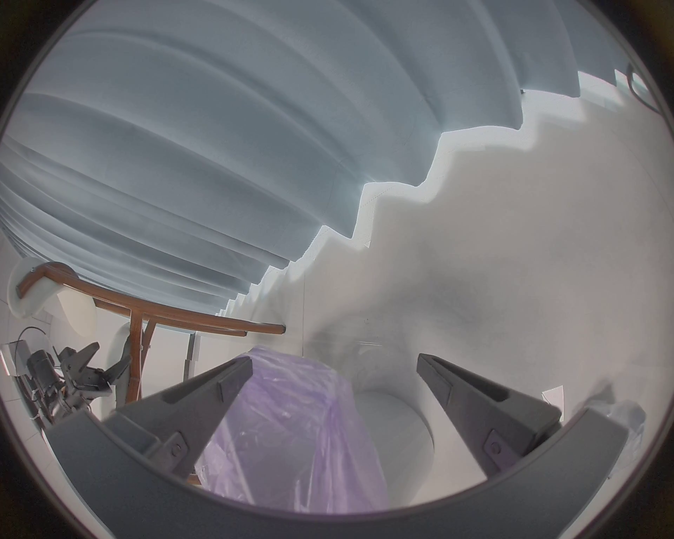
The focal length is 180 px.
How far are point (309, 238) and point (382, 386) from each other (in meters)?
0.39

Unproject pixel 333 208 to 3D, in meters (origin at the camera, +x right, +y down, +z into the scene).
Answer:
(-0.005, -0.120, 0.341)

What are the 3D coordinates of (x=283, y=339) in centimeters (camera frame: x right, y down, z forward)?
(-15.3, 20.4, 50.1)

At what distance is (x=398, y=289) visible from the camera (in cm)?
30.0

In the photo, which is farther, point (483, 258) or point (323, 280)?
point (323, 280)

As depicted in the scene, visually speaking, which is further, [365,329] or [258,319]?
[258,319]

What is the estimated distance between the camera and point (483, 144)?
0.786 ft

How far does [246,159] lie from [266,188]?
56 millimetres

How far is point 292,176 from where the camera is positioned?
0.28 meters

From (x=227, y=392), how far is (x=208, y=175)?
0.41 metres

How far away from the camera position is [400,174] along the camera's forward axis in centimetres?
30.1

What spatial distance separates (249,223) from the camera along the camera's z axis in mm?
397

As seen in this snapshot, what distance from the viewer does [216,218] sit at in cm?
35.4

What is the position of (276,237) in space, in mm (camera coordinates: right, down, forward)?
(-152, -84, 447)

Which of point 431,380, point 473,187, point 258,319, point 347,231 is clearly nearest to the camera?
point 431,380

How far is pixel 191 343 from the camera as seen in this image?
8.144 ft

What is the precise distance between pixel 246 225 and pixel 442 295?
0.42 metres

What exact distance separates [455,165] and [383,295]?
0.945 feet

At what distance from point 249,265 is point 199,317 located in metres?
0.27

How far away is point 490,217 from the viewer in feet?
0.71

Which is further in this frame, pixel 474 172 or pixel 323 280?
pixel 323 280

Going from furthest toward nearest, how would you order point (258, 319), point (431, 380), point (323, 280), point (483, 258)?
point (258, 319) → point (323, 280) → point (483, 258) → point (431, 380)

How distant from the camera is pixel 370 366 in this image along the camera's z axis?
28.7 cm
